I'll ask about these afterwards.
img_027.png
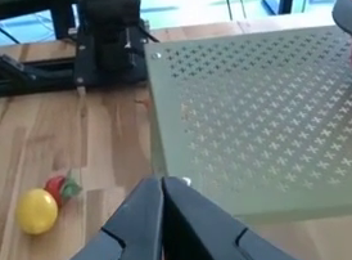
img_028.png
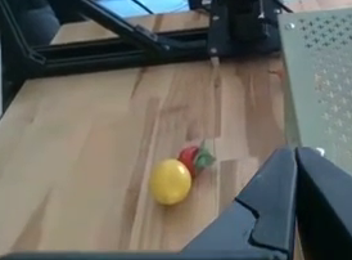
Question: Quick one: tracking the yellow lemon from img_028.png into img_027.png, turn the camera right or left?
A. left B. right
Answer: A

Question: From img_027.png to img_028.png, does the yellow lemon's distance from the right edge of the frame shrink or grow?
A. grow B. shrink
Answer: B

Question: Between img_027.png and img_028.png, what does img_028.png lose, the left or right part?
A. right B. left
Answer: A

